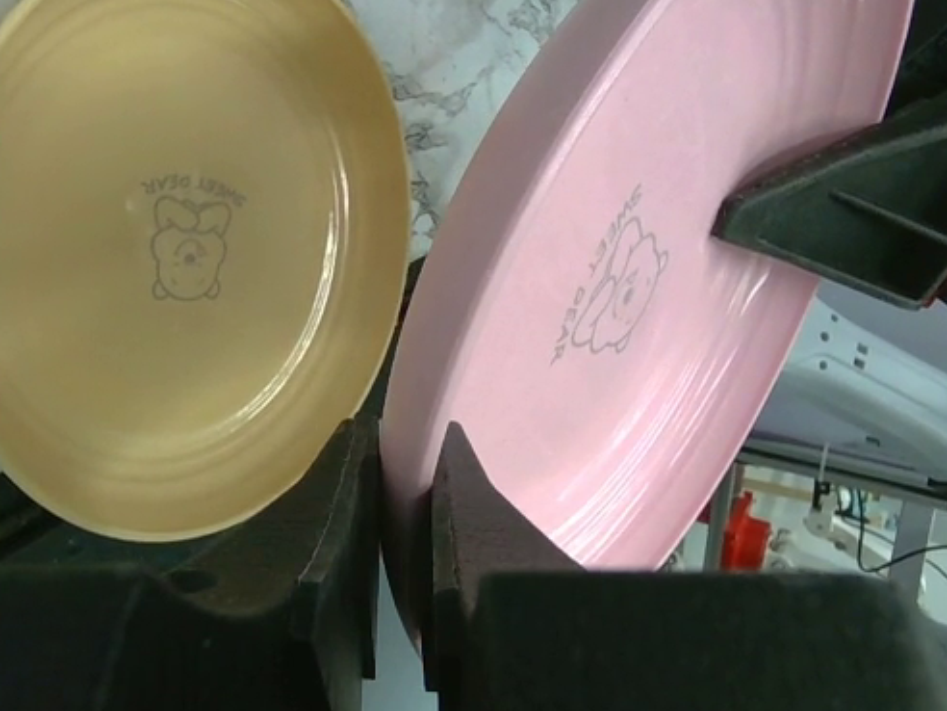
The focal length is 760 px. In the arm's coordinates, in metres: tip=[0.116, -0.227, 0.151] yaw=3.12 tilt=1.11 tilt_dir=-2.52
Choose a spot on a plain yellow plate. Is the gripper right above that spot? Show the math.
Plain yellow plate: at (166, 226)
Spot straight below the gripper: (5, 327)
Offset right in the image: about 0.059 m
Offset up in the image: about 0.021 m
Image right, in the arm's axes = (cos(yaw), sin(yaw)) = (cos(3.12), sin(3.12)) = (-1.000, 0.022)
Image up, in the arm's axes = (-sin(yaw), cos(yaw)) = (-0.022, -1.000)
Move = offset right * image right + offset up * image up = 0.059 * (-1.000, 0.022) + 0.021 * (-0.022, -1.000) = (-0.059, -0.020) m
Target = tip + move = (0.116, -0.227) + (-0.059, -0.020) = (0.057, -0.247) m
Distance to move = sqrt((-0.059)^2 + (-0.020)^2) = 0.062 m
Lined up (within 0.02 m)? 0.062 >= 0.02, so no
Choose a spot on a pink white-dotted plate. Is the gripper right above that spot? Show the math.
Pink white-dotted plate: at (601, 345)
Spot straight below the gripper: (5, 327)
Offset right in the image: about 0.064 m
Offset up in the image: about 0.003 m
Image right, in the arm's axes = (cos(yaw), sin(yaw)) = (cos(3.12), sin(3.12)) = (-1.000, 0.022)
Image up, in the arm's axes = (-sin(yaw), cos(yaw)) = (-0.022, -1.000)
Move = offset right * image right + offset up * image up = 0.064 * (-1.000, 0.022) + 0.003 * (-0.022, -1.000) = (-0.064, -0.002) m
Target = tip + move = (0.116, -0.227) + (-0.064, -0.002) = (0.052, -0.229) m
Distance to move = sqrt((-0.064)^2 + (-0.002)^2) = 0.064 m
Lined up (within 0.02 m)? 0.064 >= 0.02, so no
